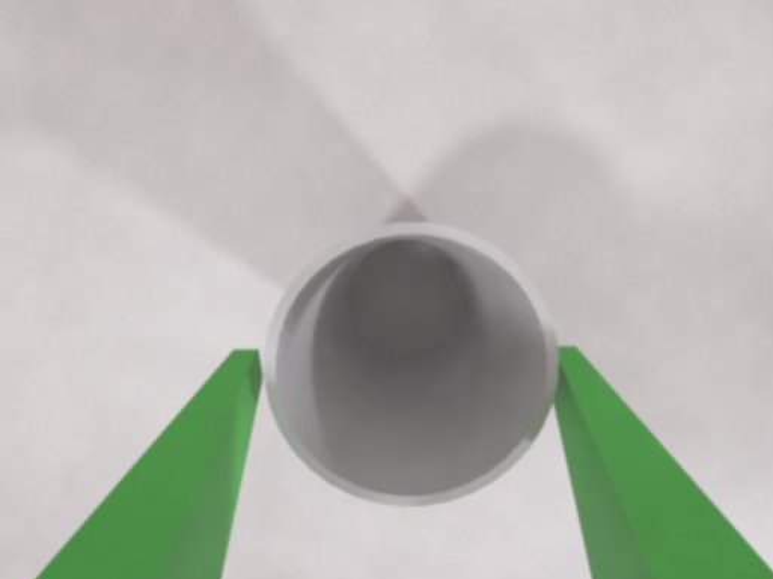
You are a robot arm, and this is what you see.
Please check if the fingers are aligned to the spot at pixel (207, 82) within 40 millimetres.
Nope
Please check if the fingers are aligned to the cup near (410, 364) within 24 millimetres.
Nope
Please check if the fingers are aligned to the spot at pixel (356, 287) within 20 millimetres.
Nope
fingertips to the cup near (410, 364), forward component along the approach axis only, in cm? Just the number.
4.8
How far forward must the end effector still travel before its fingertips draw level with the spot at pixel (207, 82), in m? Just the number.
0.105
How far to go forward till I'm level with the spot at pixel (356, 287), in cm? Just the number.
6.9
